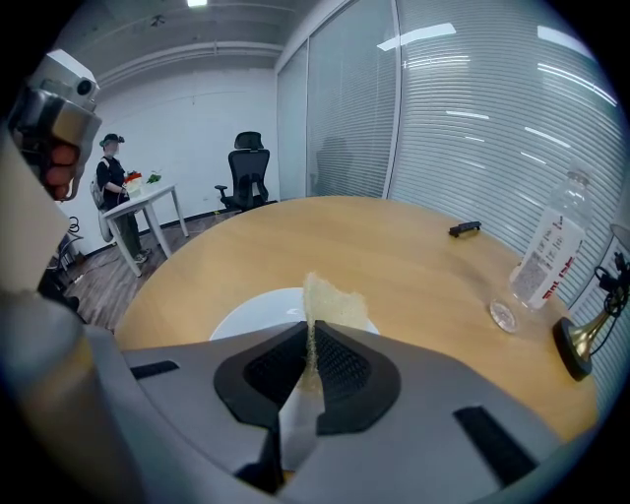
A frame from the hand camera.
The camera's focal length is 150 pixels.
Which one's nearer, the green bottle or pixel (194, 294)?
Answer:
Not in the image
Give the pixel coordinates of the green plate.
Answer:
Not in view
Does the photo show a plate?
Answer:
Yes
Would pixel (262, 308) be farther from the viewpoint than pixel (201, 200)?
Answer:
No
